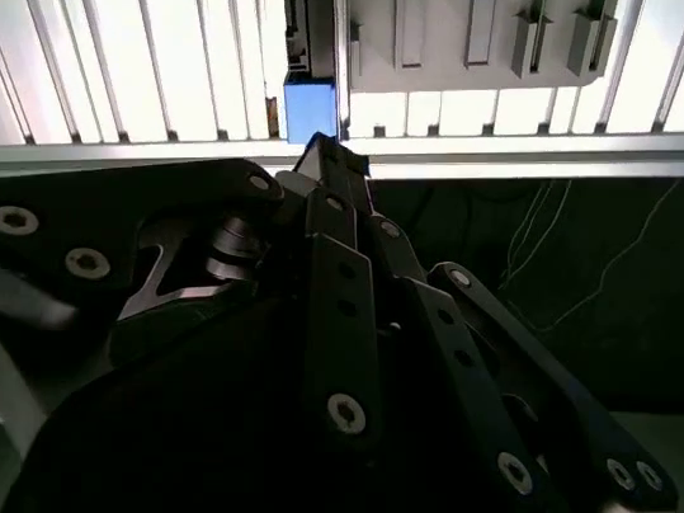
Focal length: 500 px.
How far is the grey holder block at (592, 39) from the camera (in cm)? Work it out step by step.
Physical size: about 3.1 cm
Edge pixels: (586, 73), (596, 19)
Size in the image = sqrt((596 - 586)^2 + (73 - 19)^2) = 55 px
Depth = focal length * physical size / size in the image = 500 * 3.1 / 55 = 28.2 cm
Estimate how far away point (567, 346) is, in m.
1.614
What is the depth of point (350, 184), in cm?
14.5
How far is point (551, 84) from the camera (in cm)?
33.9
